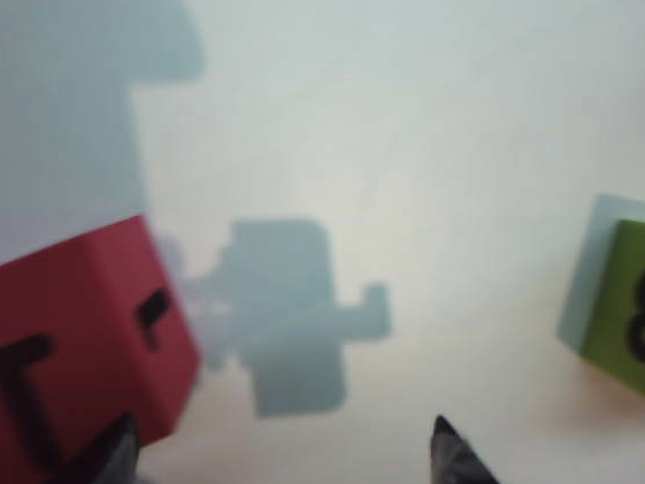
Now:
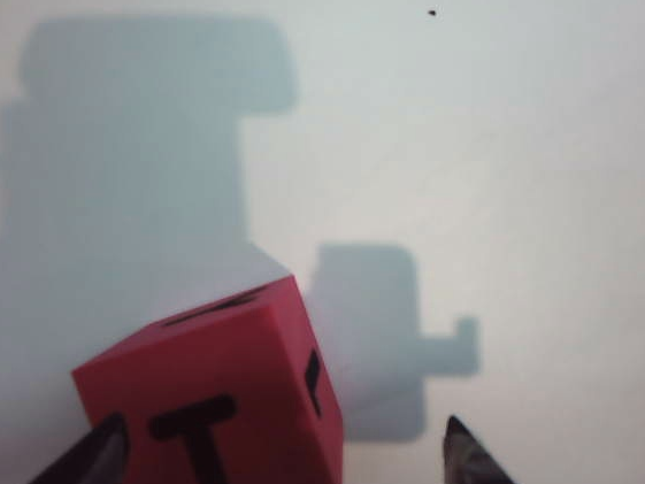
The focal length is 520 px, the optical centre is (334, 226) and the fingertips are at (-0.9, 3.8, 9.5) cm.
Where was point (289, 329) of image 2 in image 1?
[120, 266]
